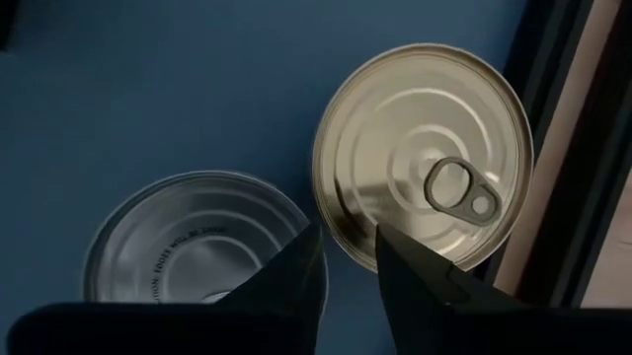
In this image, the depth of pixel (616,291) is roughly 6.9 inches.
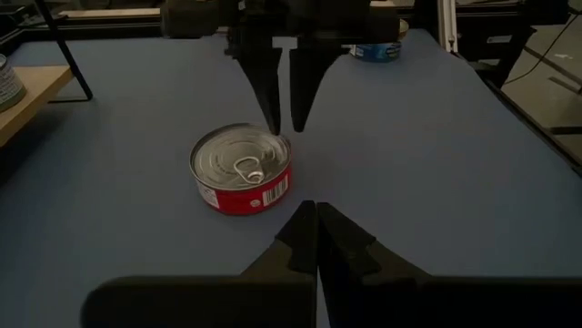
In this image, the depth of pixel (383,66) is roughly 16.9 inches.
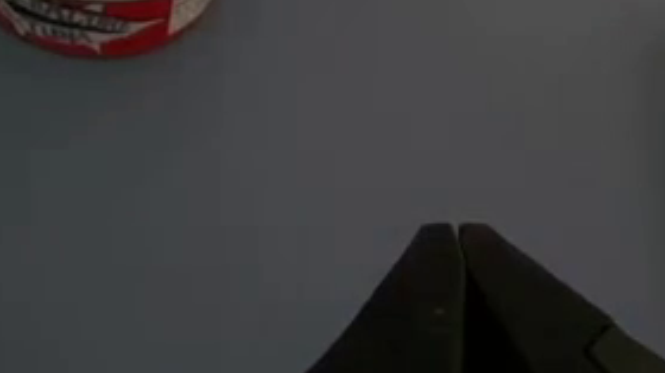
In this image, the depth of pixel (224,215) is roughly 9.4 inches.
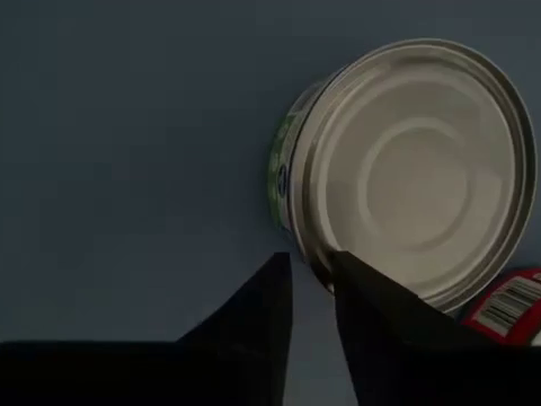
In this image, the depth of pixel (346,23) is roughly 4.9 inches.
